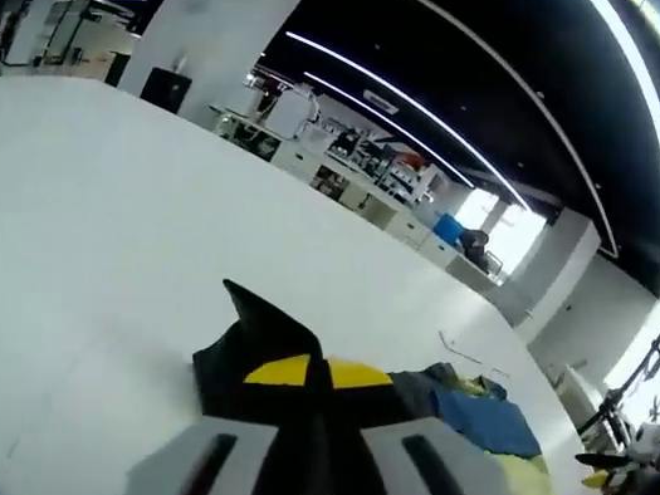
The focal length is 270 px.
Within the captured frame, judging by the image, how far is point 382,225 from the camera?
2.37 metres

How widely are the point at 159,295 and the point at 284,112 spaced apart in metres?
2.06

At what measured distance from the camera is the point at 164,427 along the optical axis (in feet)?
0.36

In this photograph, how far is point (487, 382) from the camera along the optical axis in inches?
14.63

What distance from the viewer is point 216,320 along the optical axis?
21.5cm

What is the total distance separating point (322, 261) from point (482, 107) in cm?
391.6

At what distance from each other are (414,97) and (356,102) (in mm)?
1588

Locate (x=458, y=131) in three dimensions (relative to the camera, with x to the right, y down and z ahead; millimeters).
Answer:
(2451, -2175, 4240)

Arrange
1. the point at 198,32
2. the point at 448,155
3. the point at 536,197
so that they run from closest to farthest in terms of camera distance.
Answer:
the point at 198,32 < the point at 536,197 < the point at 448,155

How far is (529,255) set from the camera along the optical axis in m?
3.98

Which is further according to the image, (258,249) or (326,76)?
(326,76)

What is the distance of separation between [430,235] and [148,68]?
117.54 inches

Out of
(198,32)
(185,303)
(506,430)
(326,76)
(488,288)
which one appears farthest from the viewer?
(326,76)

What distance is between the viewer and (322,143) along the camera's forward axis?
2.05 metres

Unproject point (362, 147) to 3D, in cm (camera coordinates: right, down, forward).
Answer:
(71.3, -212.1, 533.8)

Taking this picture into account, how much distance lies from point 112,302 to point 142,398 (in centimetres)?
8.5

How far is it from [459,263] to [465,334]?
235.2cm

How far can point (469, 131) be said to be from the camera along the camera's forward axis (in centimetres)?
394.5

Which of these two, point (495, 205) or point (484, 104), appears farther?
point (495, 205)

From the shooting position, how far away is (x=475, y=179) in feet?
18.40

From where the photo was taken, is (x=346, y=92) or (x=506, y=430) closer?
(x=506, y=430)

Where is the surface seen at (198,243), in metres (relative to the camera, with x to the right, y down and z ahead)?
(-0.158, -0.005, 0.291)

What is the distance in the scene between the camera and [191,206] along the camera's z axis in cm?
34.8
